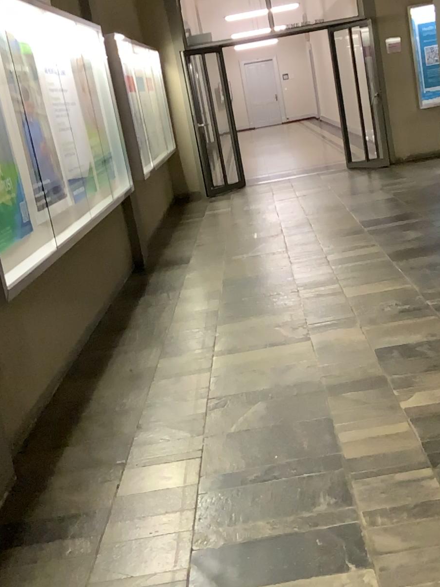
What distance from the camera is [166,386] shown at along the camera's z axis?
4.17 metres

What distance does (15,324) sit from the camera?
376cm

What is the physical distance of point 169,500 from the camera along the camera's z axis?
3.01 m

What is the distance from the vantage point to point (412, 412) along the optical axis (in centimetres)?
334

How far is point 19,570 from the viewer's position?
9.10 ft

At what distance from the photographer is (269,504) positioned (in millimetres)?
2864

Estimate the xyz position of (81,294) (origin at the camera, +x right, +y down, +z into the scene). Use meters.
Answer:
(-0.88, 0.00, 5.04)

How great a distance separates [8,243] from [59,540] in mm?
1636

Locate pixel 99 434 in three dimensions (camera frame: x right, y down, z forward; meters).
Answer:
(-0.56, 0.65, 3.74)

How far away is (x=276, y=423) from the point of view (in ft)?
11.5

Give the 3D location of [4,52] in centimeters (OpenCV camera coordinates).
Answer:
(-119, -134, 431)

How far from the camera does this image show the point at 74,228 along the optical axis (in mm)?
4771

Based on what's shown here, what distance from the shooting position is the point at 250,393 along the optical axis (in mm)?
3894
